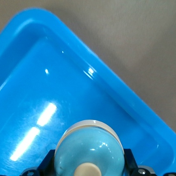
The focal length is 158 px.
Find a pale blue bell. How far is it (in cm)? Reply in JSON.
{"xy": [89, 156], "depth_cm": 11.9}
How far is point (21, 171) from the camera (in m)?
0.228
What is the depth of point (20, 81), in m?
0.203
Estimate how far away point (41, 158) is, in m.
0.226
